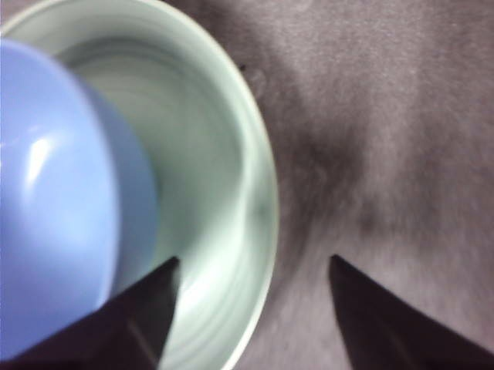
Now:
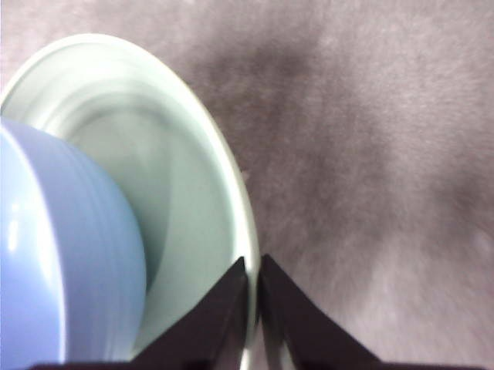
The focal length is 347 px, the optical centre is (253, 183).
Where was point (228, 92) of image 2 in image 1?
out of view
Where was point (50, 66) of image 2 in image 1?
out of view
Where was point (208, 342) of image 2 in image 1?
on the gripper
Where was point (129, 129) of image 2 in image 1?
out of view
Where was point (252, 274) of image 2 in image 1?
moved
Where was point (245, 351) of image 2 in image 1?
moved
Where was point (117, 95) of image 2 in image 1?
out of view
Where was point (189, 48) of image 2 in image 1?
out of view
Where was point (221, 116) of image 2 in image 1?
out of view
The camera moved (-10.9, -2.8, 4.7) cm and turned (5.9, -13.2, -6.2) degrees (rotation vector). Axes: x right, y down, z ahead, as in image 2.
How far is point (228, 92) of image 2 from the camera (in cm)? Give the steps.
Same point in image 1: out of view, so can't triangulate
Estimated depth: about 22.5 cm
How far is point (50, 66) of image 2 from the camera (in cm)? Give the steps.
Same point in image 1: out of view, so can't triangulate
Estimated depth: about 16.0 cm
